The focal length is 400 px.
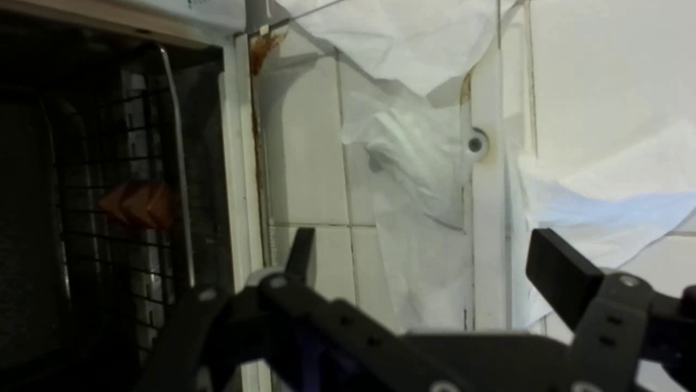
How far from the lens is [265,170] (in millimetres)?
300

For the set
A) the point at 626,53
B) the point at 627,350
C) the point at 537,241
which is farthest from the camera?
the point at 626,53

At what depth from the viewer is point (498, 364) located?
86 mm

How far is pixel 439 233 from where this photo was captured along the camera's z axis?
0.221 metres

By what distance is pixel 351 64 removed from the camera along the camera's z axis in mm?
248

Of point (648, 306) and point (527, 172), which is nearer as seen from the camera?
point (648, 306)

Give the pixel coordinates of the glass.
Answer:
(306,152)

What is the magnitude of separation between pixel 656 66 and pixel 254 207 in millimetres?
239

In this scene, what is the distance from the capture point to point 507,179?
0.572ft

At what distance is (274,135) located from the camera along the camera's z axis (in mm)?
293

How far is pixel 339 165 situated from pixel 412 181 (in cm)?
7.3

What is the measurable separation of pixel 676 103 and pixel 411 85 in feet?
0.377

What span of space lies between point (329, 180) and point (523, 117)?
0.125 metres

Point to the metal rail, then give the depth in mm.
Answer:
(488, 261), 178 mm

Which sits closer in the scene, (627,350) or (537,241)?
(627,350)

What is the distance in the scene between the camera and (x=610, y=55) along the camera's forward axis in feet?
0.586

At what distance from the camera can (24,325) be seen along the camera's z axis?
1.211ft

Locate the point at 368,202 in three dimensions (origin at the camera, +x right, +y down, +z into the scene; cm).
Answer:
(1.3, 0.4, 25.3)

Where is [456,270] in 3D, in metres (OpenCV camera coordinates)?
(0.058, 0.040, 0.214)
